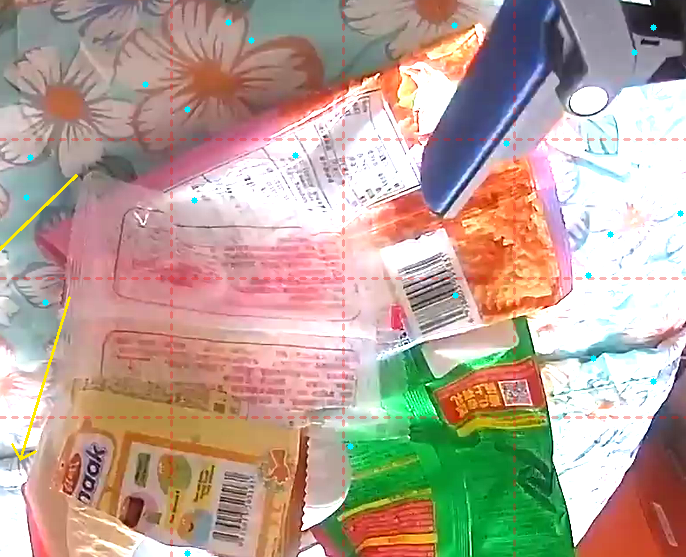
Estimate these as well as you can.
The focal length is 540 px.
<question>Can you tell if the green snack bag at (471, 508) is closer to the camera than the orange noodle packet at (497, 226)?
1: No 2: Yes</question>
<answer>1: No</answer>
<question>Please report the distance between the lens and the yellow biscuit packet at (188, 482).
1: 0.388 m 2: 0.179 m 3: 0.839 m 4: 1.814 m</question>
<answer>2: 0.179 m</answer>
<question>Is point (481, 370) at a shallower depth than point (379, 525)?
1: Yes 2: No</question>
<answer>1: Yes</answer>
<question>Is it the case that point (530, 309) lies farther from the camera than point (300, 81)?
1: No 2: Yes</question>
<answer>2: Yes</answer>
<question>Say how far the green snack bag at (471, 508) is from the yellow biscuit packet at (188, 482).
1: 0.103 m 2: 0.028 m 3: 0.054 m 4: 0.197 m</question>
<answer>4: 0.197 m</answer>
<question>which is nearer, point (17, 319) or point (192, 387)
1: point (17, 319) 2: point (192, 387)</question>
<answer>2: point (192, 387)</answer>
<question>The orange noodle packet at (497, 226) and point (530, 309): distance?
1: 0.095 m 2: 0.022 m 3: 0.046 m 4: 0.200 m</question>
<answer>3: 0.046 m</answer>
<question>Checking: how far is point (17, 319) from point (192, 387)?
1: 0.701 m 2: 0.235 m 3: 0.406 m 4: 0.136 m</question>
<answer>4: 0.136 m</answer>
